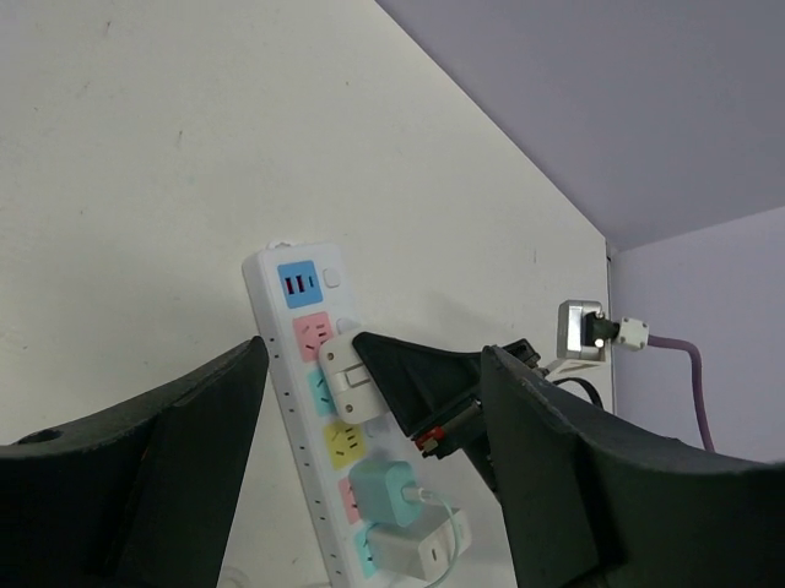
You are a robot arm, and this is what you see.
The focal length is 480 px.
(1) From the camera's view, if the gripper moved a little rightward, would the space between it and the white plastic power strip get larger or smaller?
A. smaller B. larger
Solution: B.
(2) With the picture turned half a revolution, where would the gripper lie relative to the white plastic power strip, right or left?
A. left B. right
Solution: A.
